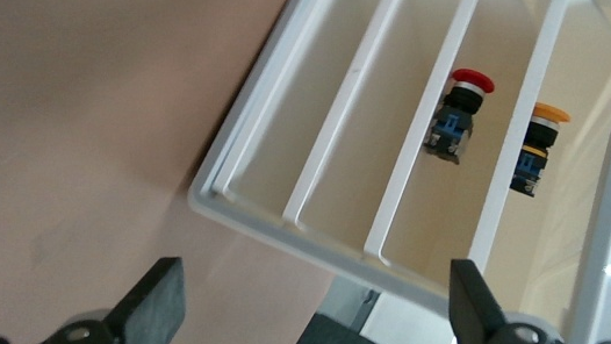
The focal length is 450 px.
Point to the yellow-capped button.
Answer: <537, 149>
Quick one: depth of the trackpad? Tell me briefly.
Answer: This photo doesn't show any trackpad.
